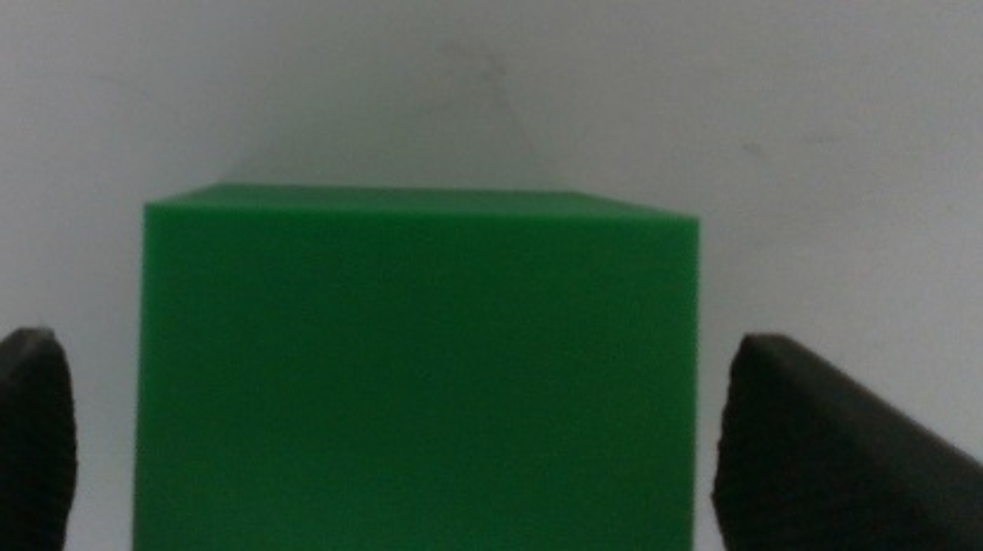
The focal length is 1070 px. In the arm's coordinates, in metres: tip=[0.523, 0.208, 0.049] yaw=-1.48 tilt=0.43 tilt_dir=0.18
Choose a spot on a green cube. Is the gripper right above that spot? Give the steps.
Green cube: at (421, 347)
Where the gripper would land: (399, 407)
Gap right in the picture ≈ 0.002 m
Gap up in the picture ≈ 0.009 m
Picture right, in the arm's axes = (cos(yaw), sin(yaw)) = (cos(-1.48), sin(-1.48)) = (0.091, -0.996)
Picture up, in the arm's axes = (-sin(yaw), cos(yaw)) = (0.996, 0.091)
Move = gap right × picture right + gap up × picture up = 0.002 × (0.091, -0.996) + 0.009 × (0.996, 0.091) = (0.009, -0.001) m
New position = tip + move = (0.523, 0.208) + (0.009, -0.001) = (0.532, 0.207) m
Distance to move = √(0.009² + (-0.001)²) = 0.009 m
Lined up (within 0.02 m)? 0.009 < 0.02, so yes
